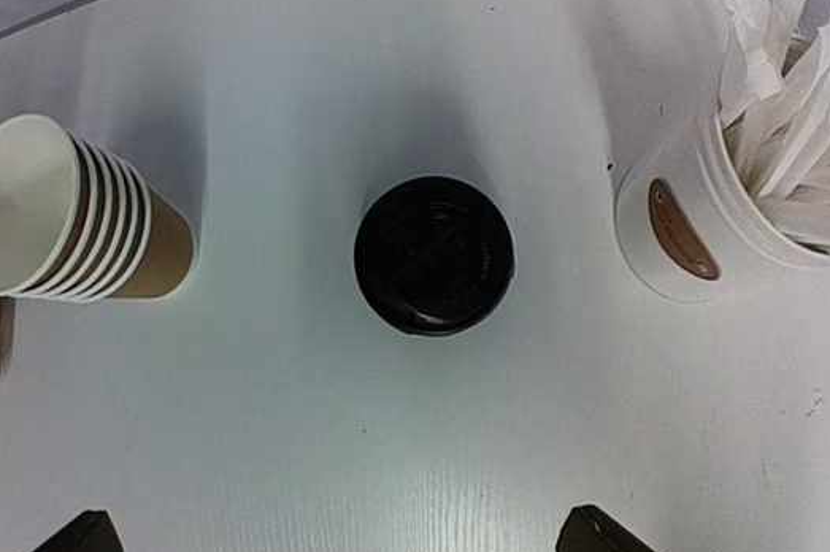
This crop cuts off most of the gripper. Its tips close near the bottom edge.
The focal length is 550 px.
What's the straight-line gap from fingertip to the takeout coffee near (432, 256), in centimetres? No need to be exact.
Answer:
About 21 cm.
